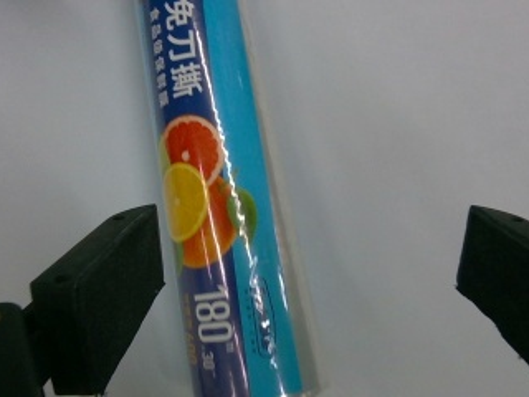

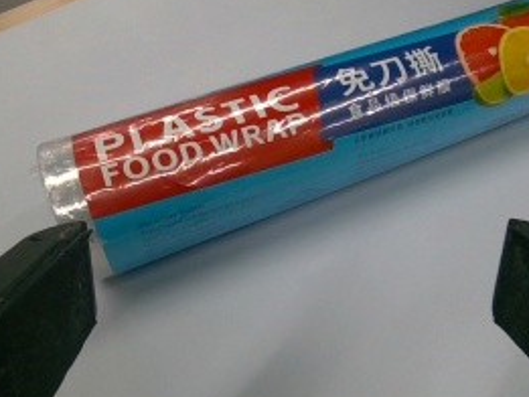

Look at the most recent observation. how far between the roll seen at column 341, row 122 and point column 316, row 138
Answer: 1.2 cm
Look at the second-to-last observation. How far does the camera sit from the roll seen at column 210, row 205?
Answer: 14.4 cm
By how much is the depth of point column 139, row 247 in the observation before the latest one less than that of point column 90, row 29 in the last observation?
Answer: 27.6 cm
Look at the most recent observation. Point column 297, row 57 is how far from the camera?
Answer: 30.9 cm
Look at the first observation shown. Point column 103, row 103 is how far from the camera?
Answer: 20.6 cm
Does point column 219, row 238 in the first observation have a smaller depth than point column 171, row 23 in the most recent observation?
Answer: yes
